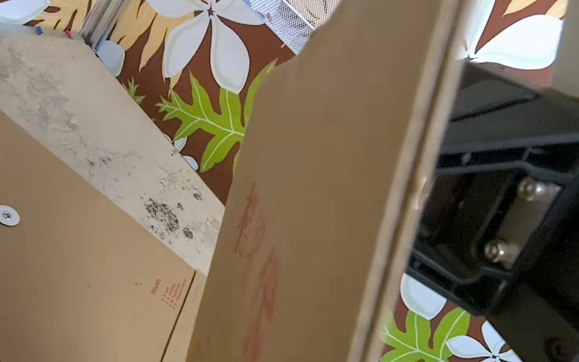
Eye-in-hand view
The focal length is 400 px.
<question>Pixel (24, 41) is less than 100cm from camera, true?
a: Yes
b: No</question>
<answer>a: Yes</answer>
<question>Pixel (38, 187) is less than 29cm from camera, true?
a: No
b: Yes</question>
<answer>a: No</answer>
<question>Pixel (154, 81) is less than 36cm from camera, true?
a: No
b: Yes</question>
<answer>a: No</answer>
